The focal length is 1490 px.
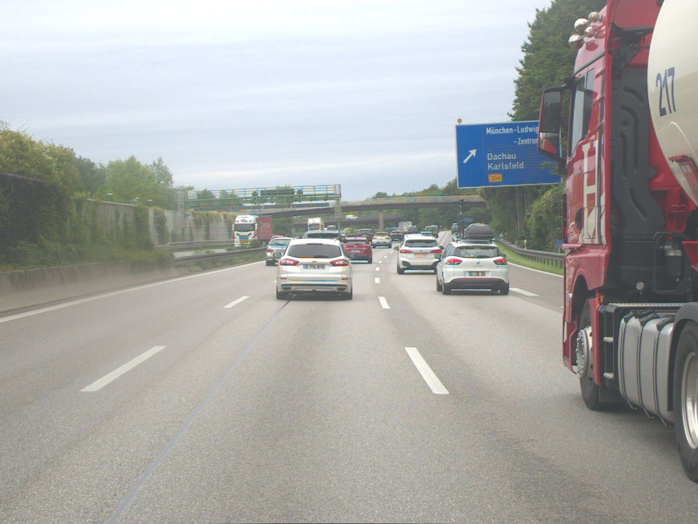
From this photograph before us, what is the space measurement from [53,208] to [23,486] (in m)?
29.9

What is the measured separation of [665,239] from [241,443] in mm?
3544

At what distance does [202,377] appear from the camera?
16051mm

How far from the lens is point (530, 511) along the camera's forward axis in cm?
845

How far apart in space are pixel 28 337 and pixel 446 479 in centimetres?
1359

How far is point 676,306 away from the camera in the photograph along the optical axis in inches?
454

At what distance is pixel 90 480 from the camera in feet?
30.4

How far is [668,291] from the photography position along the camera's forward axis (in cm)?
1134

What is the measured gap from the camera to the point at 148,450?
10.6 metres

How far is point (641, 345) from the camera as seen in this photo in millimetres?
11320

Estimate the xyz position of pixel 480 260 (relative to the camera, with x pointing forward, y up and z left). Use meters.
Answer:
(37.39, 0.03, -3.29)

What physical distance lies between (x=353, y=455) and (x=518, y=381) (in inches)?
223

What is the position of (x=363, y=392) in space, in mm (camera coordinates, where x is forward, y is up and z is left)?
(14690, -1269, -143)

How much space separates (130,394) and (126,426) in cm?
253

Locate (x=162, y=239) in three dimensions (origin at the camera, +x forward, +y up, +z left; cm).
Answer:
(5302, 77, 664)

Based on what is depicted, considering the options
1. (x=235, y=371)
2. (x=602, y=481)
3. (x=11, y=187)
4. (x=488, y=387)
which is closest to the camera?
(x=602, y=481)

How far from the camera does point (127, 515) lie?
8285 mm

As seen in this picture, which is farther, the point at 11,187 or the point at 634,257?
the point at 11,187

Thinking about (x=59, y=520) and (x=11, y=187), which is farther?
(x=11, y=187)

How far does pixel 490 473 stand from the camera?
9.72m

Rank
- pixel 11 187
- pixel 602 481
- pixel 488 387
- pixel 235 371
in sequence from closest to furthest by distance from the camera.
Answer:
pixel 602 481, pixel 488 387, pixel 235 371, pixel 11 187

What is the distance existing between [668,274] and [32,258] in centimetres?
2441

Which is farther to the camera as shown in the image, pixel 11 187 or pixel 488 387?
pixel 11 187
